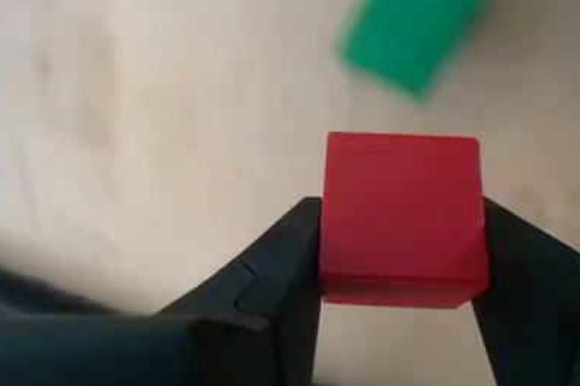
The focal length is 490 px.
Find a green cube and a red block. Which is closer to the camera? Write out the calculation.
Green cube: at (423, 5), depth ≈ 12.7 cm
Red block: at (403, 255), depth ≈ 8.6 cm
Depths: 8.6 < 12.7
Closer: red block
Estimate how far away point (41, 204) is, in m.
0.24
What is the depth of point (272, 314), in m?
0.06
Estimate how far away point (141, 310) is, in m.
0.27
